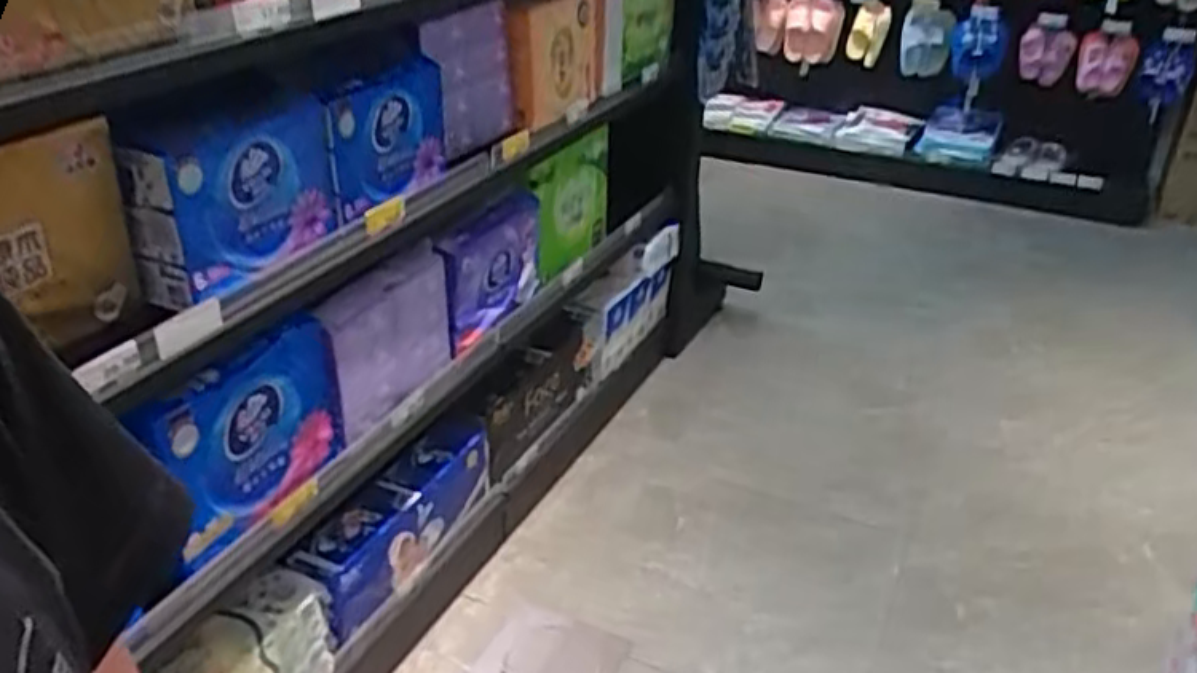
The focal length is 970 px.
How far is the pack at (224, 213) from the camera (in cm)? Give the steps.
Edges: (128, 215), (329, 172)
True span: about 27.2 cm
Apparent span = sqrt((329 - 128)^2 + (215 - 172)^2) = 206 px
Distance from the camera = focal length * true span / apparent span = 970 * 27.2 / 206 = 128.1 cm
